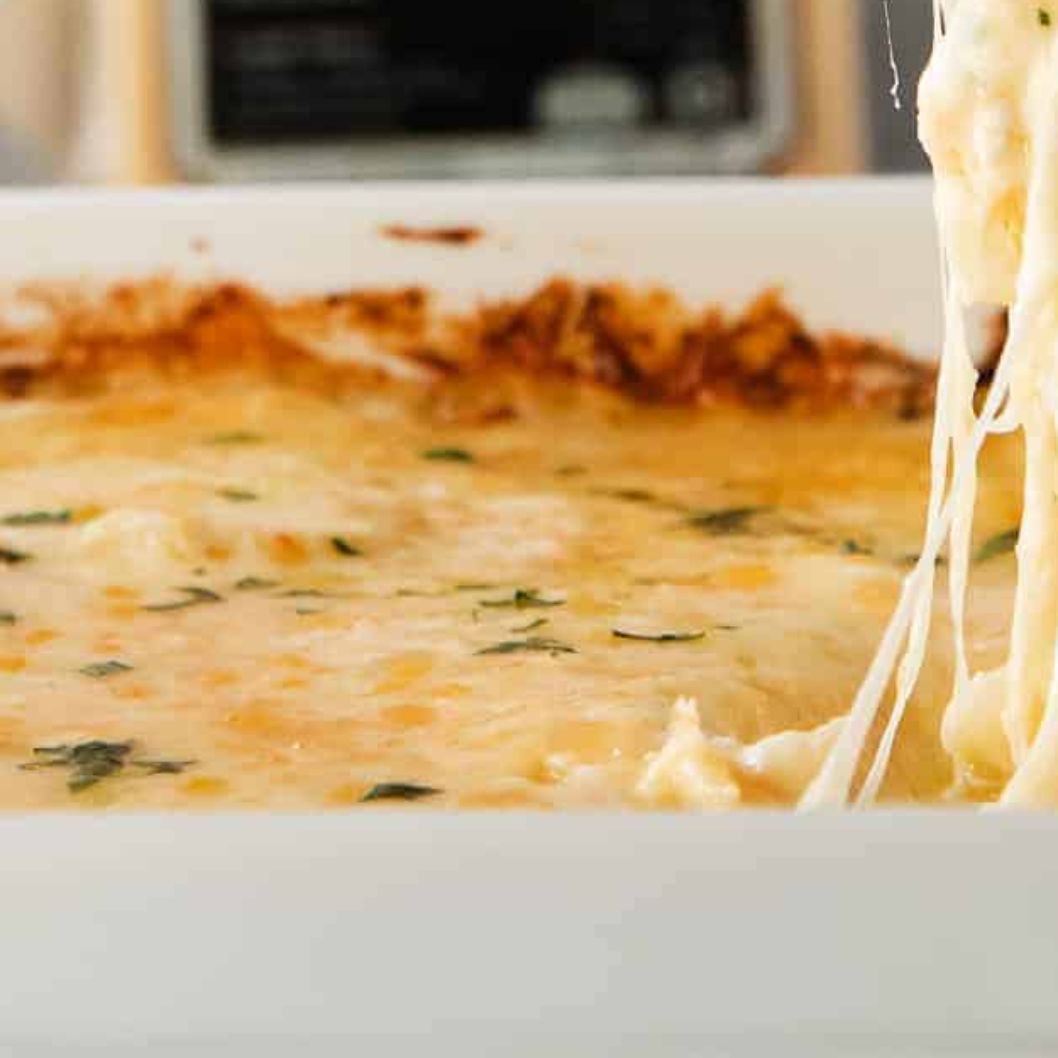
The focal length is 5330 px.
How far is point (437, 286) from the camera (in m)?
0.568
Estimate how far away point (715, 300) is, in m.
0.567
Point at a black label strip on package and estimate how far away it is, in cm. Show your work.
Location: (481, 38)
Edge pixels: (207, 43), (749, 24)
Apparent size = √((749 − 207)² + (43 − 24)²) = 542 px
Actual size ≈ 7.3 cm
Distance = focal length × actual size ÷ apparent size = 5330 × 7.3 ÷ 542 = 71.8 cm
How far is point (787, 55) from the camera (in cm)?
72.0
